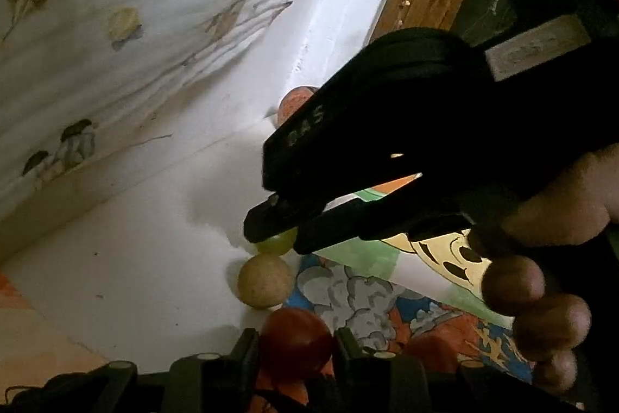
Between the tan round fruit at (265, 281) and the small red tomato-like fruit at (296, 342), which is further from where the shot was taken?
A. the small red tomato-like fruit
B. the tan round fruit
B
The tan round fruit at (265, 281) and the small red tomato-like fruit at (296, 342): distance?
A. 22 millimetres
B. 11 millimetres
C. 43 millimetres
C
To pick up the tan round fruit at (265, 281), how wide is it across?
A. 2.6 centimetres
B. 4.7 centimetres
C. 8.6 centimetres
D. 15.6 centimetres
A
